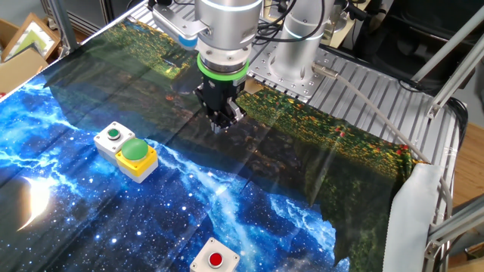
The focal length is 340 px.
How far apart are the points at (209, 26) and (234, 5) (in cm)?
5.3
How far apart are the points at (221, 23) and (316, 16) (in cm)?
56.0
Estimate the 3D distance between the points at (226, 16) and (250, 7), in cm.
3.6
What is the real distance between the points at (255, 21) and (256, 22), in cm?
0.9
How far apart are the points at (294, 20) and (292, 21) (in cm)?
1.0
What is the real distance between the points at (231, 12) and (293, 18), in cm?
56.6
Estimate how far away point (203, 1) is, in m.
0.475
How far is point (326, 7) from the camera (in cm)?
94.3
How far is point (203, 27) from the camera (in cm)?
50.4
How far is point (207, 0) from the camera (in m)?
0.461
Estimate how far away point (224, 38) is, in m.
0.502
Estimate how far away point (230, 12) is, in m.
0.477
